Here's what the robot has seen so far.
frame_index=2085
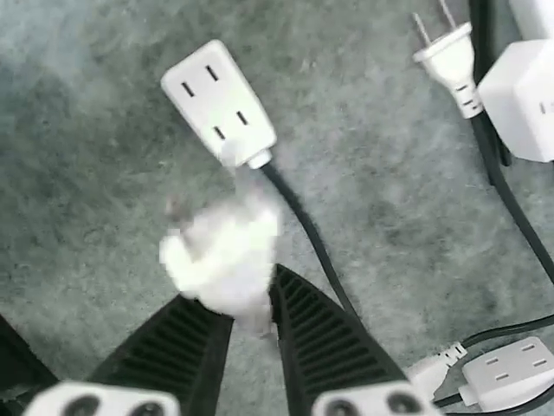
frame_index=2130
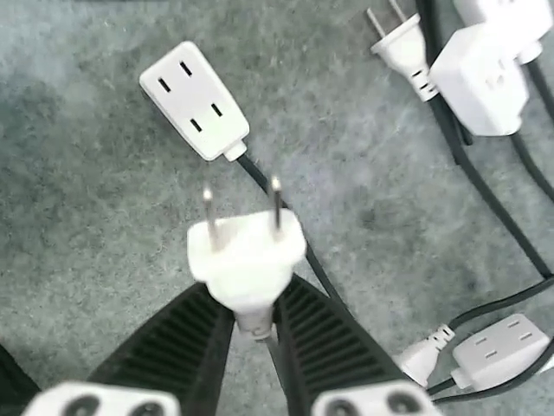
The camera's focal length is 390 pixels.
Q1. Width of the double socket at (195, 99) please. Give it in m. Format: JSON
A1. {"value_m": 0.029}

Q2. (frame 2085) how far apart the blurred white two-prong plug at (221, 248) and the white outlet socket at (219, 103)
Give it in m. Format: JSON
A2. {"value_m": 0.078}

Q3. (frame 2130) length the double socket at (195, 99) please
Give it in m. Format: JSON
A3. {"value_m": 0.054}

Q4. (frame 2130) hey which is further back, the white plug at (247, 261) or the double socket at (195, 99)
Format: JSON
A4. {"value": "double socket"}

